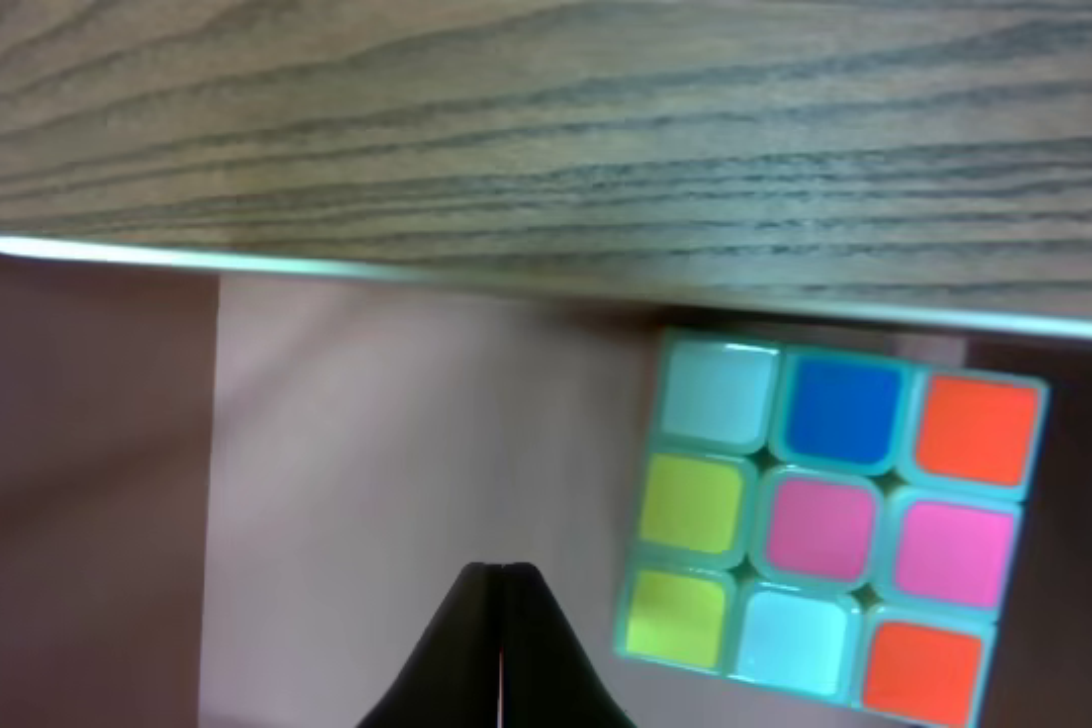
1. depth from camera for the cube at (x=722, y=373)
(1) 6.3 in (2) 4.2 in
(2) 4.2 in
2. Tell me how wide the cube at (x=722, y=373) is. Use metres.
0.017 m
